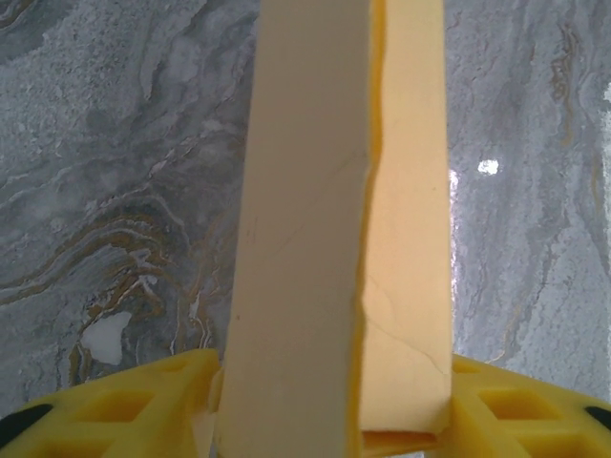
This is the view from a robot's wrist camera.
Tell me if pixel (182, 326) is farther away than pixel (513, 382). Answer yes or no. yes
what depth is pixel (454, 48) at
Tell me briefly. Around 0.204 m.
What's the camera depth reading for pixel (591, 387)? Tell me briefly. Close to 0.177 m.
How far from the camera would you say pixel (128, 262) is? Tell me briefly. Looks like 0.162 m.
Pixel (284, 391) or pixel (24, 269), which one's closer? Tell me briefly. Closer: pixel (284, 391)
